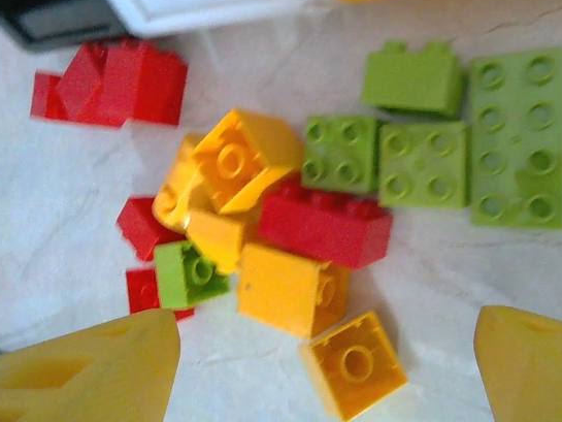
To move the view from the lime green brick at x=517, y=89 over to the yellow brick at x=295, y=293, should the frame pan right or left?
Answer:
left
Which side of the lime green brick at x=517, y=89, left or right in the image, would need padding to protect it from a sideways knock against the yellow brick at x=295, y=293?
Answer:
left
